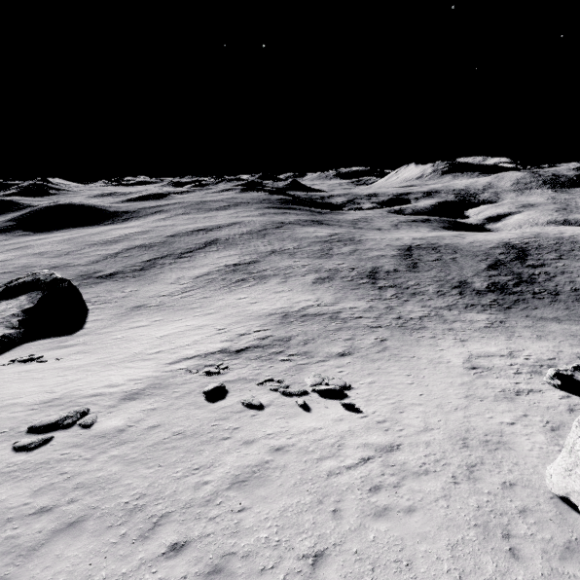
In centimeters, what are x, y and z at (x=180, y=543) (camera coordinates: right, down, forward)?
(-260, 604, 746)

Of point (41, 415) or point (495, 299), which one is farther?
point (495, 299)

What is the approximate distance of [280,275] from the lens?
46.6m

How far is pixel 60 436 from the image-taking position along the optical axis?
1197 cm

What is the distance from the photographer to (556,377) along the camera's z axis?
16.4 m

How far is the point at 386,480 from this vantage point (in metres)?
9.30

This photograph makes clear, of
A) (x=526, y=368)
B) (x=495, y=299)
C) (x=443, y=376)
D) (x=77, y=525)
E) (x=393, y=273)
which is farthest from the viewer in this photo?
(x=393, y=273)

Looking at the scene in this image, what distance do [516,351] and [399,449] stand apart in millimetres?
17544

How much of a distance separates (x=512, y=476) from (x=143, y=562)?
34.1 ft

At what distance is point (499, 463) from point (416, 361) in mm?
10180

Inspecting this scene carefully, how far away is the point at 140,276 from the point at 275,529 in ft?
178

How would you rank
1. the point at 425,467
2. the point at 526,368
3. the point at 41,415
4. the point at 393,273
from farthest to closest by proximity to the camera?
1. the point at 393,273
2. the point at 526,368
3. the point at 41,415
4. the point at 425,467

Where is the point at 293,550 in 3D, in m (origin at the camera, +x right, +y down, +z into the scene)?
(0.09, 6.05, 7.21)

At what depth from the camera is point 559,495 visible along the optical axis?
27.3 ft

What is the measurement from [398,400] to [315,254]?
144ft

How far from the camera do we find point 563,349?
23701 mm

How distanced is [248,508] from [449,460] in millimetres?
6607

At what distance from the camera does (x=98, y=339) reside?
27803 millimetres

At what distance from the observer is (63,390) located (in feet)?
53.0

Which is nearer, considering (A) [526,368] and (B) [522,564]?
(B) [522,564]

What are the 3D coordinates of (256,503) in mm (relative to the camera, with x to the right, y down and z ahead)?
(-911, 5870, 8558)

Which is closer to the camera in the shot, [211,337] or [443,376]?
[443,376]

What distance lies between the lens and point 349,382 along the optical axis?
55.4 ft
